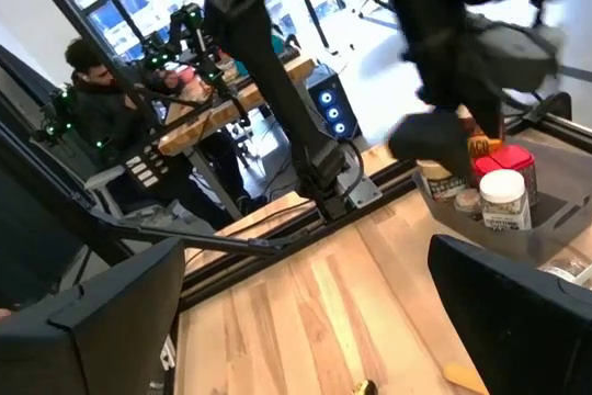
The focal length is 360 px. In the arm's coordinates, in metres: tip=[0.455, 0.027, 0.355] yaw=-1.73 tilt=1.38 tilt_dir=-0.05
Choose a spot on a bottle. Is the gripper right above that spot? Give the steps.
Bottle: pixel (502, 200)
Where the gripper would land: below the image
Gap right in the image ~ 0.133 m
Gap up in the image ~ 0.257 m
Image right, in the arm's axes = (cos(yaw), sin(yaw)) = (cos(-1.73), sin(-1.73)) = (-0.159, -0.987)
Image up, in the arm's axes = (-sin(yaw), cos(yaw)) = (0.987, -0.159)
Move = gap right * image right + gap up * image up = 0.133 * (-0.159, -0.987) + 0.257 * (0.987, -0.159) = (0.233, -0.172) m
Goal = tip + move = (0.455, 0.027) + (0.233, -0.172) = (0.688, -0.145) m
Length of the move = sqrt(0.233**2 + (-0.172)**2) = 0.290 m
Lined up (within 0.02 m)? 0.290 >= 0.02, so no
